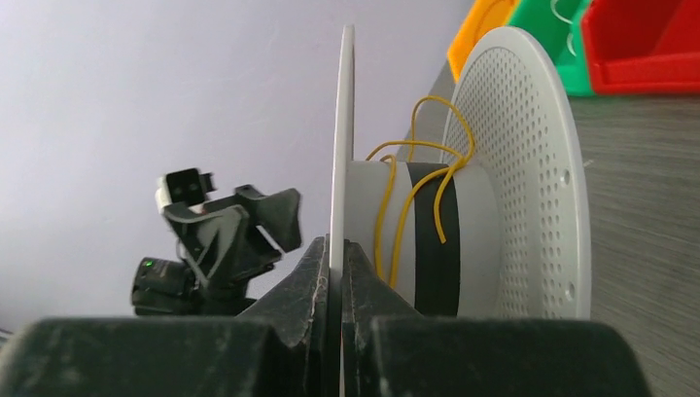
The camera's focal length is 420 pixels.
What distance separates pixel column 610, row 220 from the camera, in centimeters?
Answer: around 34.6 centimeters
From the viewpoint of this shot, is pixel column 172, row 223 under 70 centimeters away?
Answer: yep
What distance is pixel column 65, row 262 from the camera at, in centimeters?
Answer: around 76.2 centimeters
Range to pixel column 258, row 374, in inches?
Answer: around 1.4 inches
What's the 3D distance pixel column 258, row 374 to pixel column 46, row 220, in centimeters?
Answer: around 88.3 centimeters
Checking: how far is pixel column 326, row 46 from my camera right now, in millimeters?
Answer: around 795 millimeters
